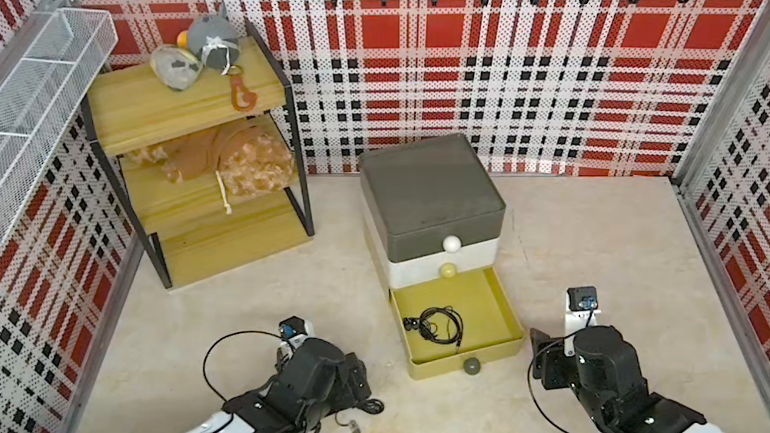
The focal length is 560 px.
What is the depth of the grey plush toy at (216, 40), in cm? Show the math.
Actual size ≈ 9.0 cm
Edges: (200, 15), (232, 64)
Size in pixels = √((232 − 200)² + (64 − 15)²) = 59 px
Distance = focal length × actual size / size in pixels = 560 × 9.0 / 59 = 85.4 cm
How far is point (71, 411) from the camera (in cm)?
95.7
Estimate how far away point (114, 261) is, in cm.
113.6
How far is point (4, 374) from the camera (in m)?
0.811
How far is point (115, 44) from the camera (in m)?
0.922
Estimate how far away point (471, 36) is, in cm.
103.2
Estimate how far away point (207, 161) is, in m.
0.920
